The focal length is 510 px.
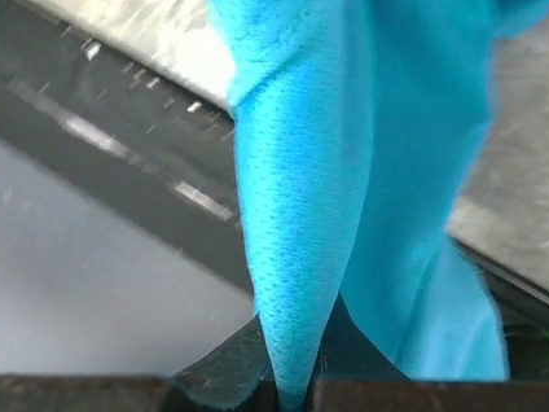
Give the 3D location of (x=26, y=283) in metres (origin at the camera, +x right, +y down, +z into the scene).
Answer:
(-0.232, 0.073, 0.499)

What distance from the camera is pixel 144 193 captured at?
1.390 ft

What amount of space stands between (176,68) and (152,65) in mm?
22

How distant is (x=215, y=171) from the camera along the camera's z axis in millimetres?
394

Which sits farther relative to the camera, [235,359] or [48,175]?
[48,175]

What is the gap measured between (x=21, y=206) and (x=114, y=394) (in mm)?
495

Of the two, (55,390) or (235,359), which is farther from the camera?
(235,359)

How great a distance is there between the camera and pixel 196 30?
1.240 feet

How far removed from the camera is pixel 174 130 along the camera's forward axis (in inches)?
15.81

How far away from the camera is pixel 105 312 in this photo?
0.470 m

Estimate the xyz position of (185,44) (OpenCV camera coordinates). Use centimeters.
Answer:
(-6.4, -11.8, 38.4)

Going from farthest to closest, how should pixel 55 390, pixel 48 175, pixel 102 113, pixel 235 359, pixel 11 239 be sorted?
1. pixel 11 239
2. pixel 48 175
3. pixel 102 113
4. pixel 235 359
5. pixel 55 390

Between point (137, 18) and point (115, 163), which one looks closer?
point (137, 18)

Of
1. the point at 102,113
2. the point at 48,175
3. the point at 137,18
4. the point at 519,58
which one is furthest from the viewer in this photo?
the point at 48,175

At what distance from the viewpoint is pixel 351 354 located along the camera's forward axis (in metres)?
0.086

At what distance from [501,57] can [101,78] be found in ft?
0.974

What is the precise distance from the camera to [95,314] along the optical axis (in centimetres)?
47.5

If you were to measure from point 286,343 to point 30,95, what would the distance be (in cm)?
42.8

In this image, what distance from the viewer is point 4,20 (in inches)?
17.36

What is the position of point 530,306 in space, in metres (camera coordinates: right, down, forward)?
(0.172, 0.068, 0.324)

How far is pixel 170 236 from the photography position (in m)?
0.423

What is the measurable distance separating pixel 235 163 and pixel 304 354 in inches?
12.17

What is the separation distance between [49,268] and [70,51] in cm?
19.5
